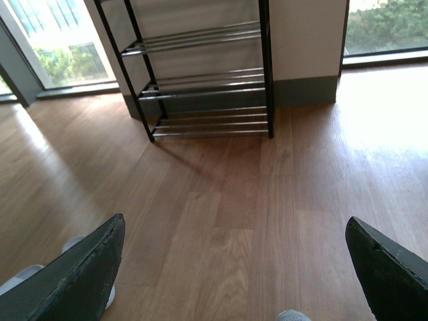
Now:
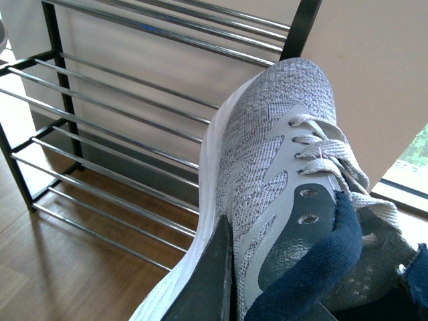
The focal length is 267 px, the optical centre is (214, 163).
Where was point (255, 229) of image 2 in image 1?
moved
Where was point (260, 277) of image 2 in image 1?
on the gripper
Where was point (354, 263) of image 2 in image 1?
on the gripper
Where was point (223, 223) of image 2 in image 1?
on the gripper
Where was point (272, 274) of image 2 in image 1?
on the gripper
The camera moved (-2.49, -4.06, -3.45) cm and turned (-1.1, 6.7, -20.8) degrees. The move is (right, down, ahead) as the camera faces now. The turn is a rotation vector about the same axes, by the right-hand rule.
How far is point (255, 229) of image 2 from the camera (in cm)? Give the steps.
In image 1: it moved, so can't triangulate
Depth ~ 7.8 cm
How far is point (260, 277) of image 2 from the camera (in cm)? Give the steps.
In image 1: it moves with the camera, so can't triangulate
Depth ~ 6.6 cm
